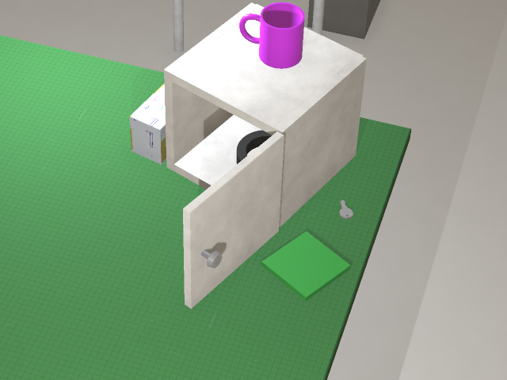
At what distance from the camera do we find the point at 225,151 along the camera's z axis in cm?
229.2

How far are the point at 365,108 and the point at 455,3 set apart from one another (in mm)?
557

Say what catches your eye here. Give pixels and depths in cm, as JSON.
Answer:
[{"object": "mug", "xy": [278, 34], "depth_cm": 208.8}]

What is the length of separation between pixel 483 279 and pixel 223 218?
3.959ft

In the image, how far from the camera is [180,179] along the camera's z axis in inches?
89.13

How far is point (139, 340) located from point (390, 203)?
131.7 centimetres

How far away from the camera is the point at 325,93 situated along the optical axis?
6.878 ft

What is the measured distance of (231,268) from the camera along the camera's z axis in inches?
82.76

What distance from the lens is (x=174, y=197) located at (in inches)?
87.87

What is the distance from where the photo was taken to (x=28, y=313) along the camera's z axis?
2043 mm

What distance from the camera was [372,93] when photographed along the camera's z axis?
3501 mm

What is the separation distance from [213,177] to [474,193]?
1.172 m

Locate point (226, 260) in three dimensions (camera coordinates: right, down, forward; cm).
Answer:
(-4.2, 11.3, 207.4)

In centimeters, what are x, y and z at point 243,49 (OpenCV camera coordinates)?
(-1.7, -23.5, 217.0)

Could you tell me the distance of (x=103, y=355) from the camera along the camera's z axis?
1.987 m

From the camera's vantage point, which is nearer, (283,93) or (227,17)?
(283,93)

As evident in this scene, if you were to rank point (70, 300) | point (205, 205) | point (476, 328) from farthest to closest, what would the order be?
point (476, 328), point (70, 300), point (205, 205)
